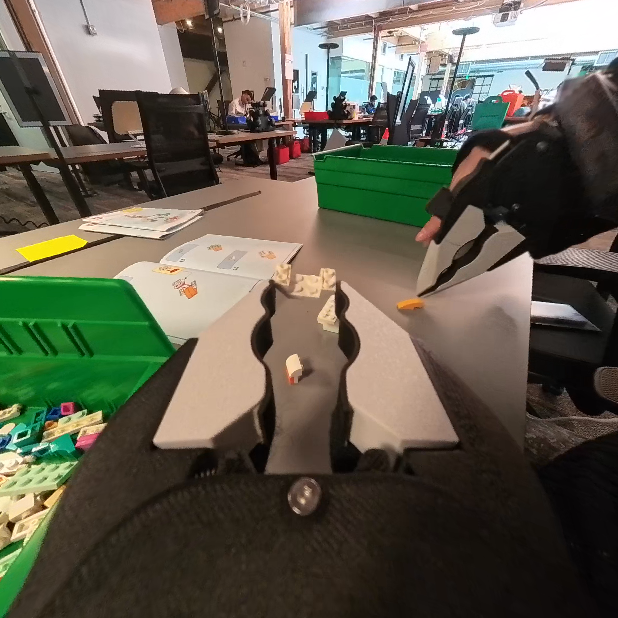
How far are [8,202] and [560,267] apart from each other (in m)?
5.329

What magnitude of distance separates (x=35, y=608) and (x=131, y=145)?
305.5cm

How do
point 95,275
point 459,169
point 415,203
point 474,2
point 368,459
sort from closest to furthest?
point 368,459, point 459,169, point 95,275, point 415,203, point 474,2

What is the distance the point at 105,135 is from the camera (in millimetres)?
4078

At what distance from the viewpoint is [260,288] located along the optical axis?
12.3 centimetres

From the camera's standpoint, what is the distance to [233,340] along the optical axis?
0.093 meters

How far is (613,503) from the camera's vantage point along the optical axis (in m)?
0.161

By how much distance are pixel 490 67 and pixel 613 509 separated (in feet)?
23.187

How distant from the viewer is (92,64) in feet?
15.738

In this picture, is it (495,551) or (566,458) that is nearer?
(495,551)

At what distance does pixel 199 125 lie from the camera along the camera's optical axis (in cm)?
194.4

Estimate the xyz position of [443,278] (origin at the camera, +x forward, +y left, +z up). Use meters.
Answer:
(0.277, -0.136, 0.030)

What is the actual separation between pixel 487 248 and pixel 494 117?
160.54 inches

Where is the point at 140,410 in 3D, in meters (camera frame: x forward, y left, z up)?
(0.069, 0.043, -0.026)

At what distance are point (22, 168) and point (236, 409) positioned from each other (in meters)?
2.794

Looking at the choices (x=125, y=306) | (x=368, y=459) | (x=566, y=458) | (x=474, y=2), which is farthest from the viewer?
(x=474, y=2)

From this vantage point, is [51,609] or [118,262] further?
[118,262]

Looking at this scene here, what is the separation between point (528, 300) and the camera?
30.6 centimetres

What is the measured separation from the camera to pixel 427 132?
5014 mm

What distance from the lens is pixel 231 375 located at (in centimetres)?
7.9

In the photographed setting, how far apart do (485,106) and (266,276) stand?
4113 millimetres

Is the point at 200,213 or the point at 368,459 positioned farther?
the point at 200,213

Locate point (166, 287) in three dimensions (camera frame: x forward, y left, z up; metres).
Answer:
(0.300, 0.158, 0.023)
